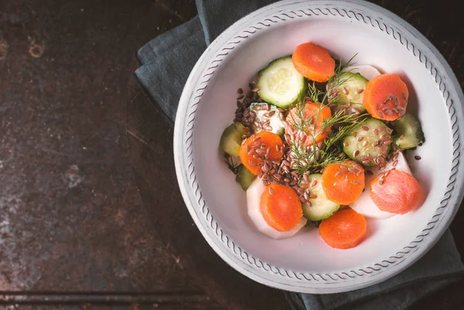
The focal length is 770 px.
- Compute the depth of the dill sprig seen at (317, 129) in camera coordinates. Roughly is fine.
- 24 inches.
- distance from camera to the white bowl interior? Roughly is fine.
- 25 inches.
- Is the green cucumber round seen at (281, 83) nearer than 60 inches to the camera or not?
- Yes.
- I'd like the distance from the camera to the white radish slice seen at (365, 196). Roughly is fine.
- 24 inches.
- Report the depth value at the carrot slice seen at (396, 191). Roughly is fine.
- 23 inches.
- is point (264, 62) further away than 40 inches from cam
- No.
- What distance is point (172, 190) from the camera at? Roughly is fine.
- 27 inches.
